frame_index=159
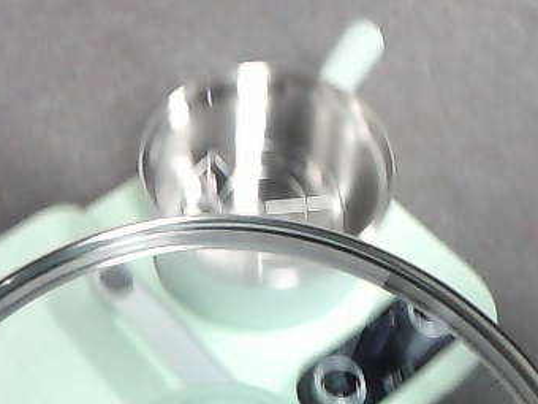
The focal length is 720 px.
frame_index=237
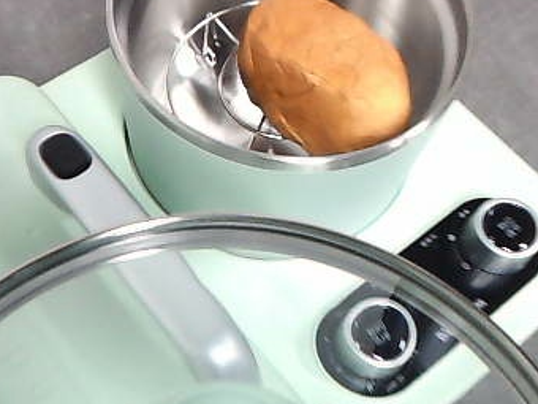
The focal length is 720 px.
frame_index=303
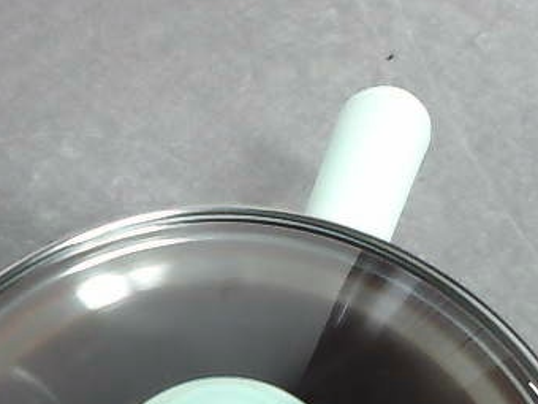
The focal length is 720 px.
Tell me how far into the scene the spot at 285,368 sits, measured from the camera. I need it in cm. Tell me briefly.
Roughly 16.4 centimeters.
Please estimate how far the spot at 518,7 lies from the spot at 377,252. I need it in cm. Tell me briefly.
Approximately 34.3 centimeters.
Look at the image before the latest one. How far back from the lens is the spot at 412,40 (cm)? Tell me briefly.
About 34.8 centimeters from the camera.
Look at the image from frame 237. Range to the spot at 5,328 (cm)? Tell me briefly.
The camera is 28.9 centimeters from the spot at 5,328.
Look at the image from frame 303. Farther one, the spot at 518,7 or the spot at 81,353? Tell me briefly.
My answer is the spot at 518,7.
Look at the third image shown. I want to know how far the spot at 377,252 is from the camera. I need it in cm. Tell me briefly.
Around 17.3 centimeters.
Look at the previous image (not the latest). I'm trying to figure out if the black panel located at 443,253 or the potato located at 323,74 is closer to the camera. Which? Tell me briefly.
The potato is closest.
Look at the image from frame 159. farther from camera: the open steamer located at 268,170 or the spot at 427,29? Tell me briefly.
My answer is the spot at 427,29.
